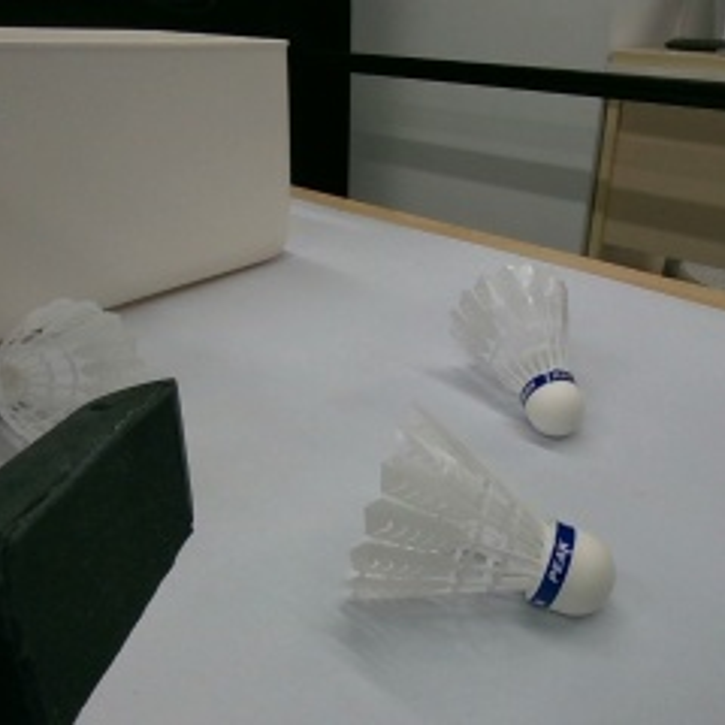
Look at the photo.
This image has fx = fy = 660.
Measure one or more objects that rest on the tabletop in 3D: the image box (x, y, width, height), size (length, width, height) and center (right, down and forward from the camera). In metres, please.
- white shuttlecock: [350, 411, 266, 205]; [0.076, 0.032, 0.046]; [0.037, 0.052, 0.198] m

